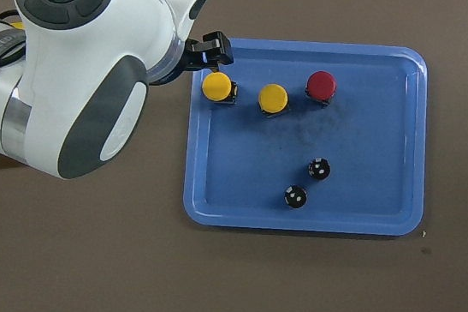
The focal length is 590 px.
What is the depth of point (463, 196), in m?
0.84
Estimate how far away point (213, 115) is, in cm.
85.0
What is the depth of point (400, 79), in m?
0.85
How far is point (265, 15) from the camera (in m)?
0.88
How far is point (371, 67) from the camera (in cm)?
85.3
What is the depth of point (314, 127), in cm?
85.0
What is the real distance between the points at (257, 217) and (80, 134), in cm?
41.8
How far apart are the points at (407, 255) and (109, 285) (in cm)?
42.5
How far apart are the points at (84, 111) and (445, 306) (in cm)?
59.2
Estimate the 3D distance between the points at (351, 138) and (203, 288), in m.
0.30
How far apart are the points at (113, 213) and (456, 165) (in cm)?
49.9
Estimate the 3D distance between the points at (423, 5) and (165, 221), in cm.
49.3
